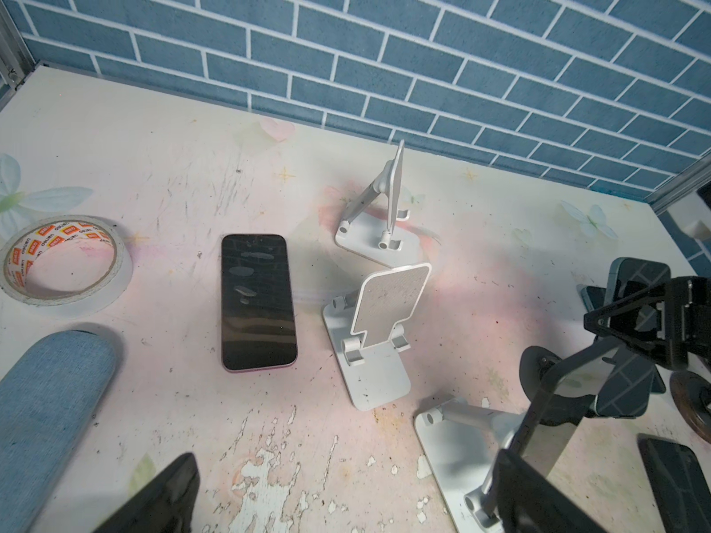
If you spun the picture half a turn, which of the tape roll seen at (51, 232) or the dark phone seen at (258, 323) would sit lower in the frame? Answer: the tape roll
Would a line sliding down from the top of the photo reach the tape roll seen at (51, 232) before the dark phone seen at (258, 323)? Answer: yes
With a barrier placed midway between the dark phone seen at (258, 323) and the tape roll seen at (51, 232), which side of it in the image, right or left, would the arm reach to grab the dark phone seen at (258, 323)? Answer: right
To centre the tape roll seen at (51, 232) in a zoomed-in view, which direction should the view window pan, right or left? Answer: left
